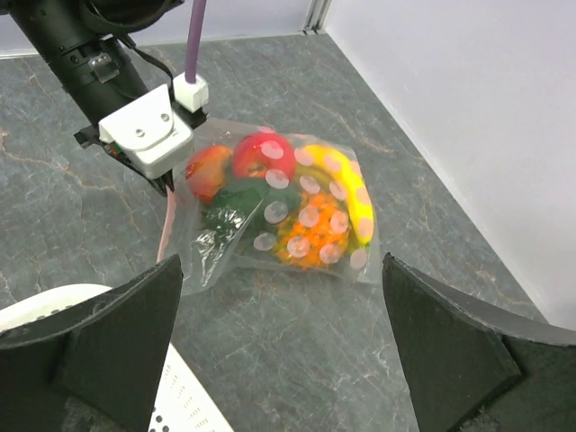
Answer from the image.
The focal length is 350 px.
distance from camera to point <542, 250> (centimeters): 55
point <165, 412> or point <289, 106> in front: point <165, 412>
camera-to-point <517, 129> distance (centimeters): 53
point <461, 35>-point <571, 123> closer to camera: point <571, 123>
